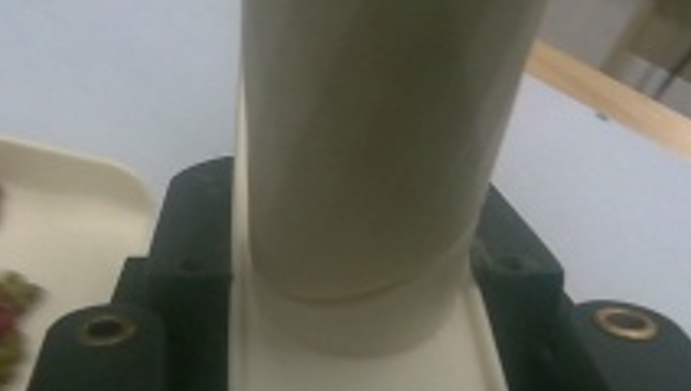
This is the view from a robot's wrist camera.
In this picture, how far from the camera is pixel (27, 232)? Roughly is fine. 179mm.
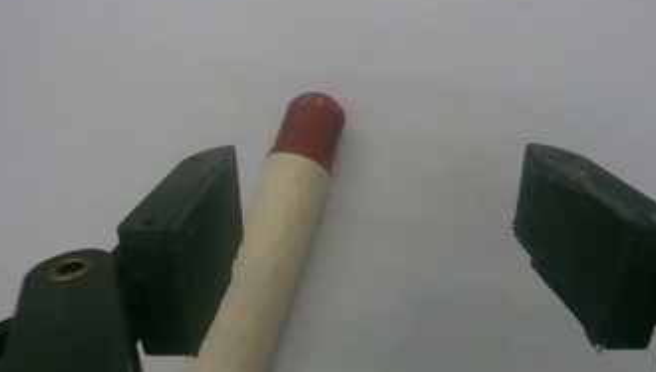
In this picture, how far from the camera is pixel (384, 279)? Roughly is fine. 141mm.
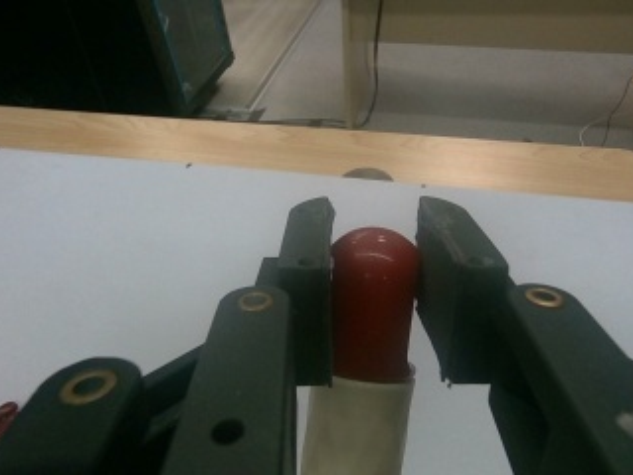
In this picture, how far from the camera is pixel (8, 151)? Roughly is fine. 418mm.
